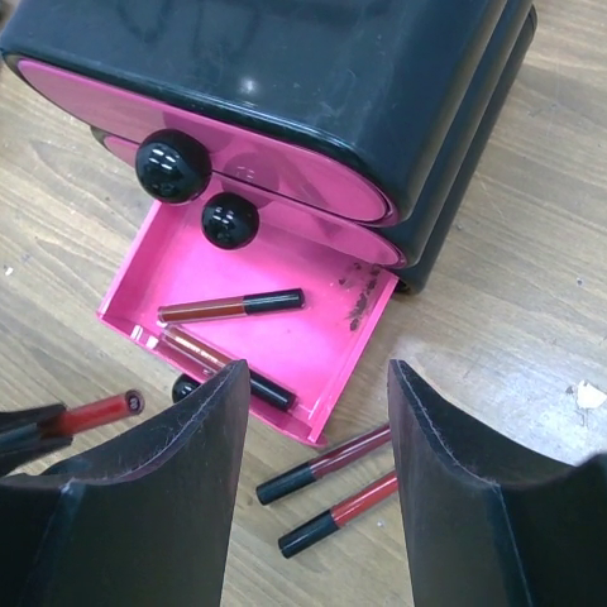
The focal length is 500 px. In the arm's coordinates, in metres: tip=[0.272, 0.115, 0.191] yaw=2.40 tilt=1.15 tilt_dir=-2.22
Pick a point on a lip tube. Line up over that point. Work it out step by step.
Lip tube: at (276, 300)
Spot straight below the gripper: (382, 408)
Offset right in the image ~ -0.064 m
Offset up in the image ~ 0.069 m
Image right, in the arm's axes = (cos(yaw), sin(yaw)) = (cos(2.40), sin(2.40)) = (-0.737, 0.675)
Image up, in the arm's axes = (-sin(yaw), cos(yaw)) = (-0.675, -0.737)
Move = offset right * image right + offset up * image up = -0.064 * (-0.737, 0.675) + 0.069 * (-0.675, -0.737) = (0.001, -0.094) m
Goal = tip + move = (0.272, 0.115) + (0.001, -0.094) = (0.273, 0.021) m
Distance to move = sqrt(0.001**2 + (-0.094)**2) = 0.094 m
Lined up before the move (within 0.02 m)? 0.094 >= 0.02, so no
